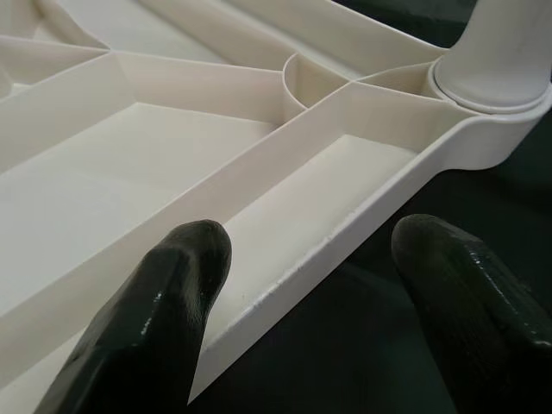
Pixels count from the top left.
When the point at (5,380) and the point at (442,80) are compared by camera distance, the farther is the point at (442,80).
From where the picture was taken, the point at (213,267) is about 0.09 m away.
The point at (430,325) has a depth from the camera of 0.08 m.
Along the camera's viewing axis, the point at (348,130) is 0.19 m out.
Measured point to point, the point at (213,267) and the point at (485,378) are 0.06 m apart.
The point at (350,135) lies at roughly 0.19 m from the camera.
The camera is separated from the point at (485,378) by 0.06 m.
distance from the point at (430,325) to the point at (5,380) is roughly 0.14 m
